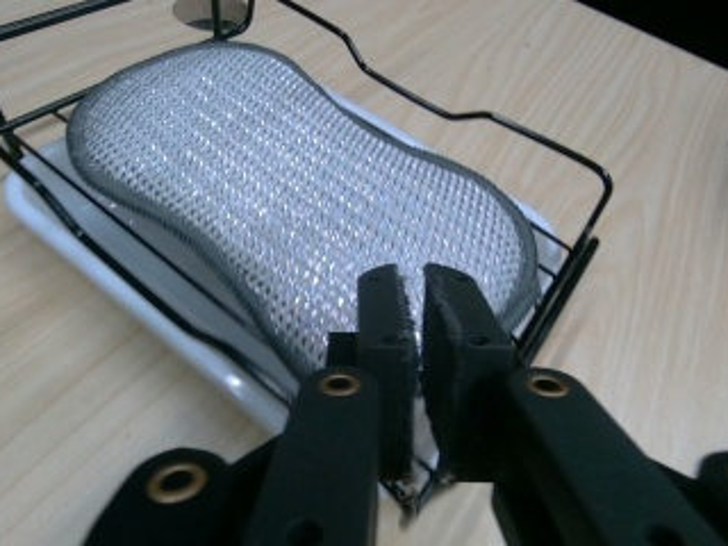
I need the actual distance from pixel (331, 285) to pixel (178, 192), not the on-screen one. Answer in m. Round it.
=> approximately 0.06 meters
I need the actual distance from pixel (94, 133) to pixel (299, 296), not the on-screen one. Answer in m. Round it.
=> approximately 0.09 meters
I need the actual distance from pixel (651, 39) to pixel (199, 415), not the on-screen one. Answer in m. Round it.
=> approximately 0.44 meters
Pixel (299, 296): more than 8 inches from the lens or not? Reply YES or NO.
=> NO
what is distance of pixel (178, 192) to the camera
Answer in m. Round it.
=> approximately 0.15 meters
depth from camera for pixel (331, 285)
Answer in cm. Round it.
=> approximately 14 centimeters
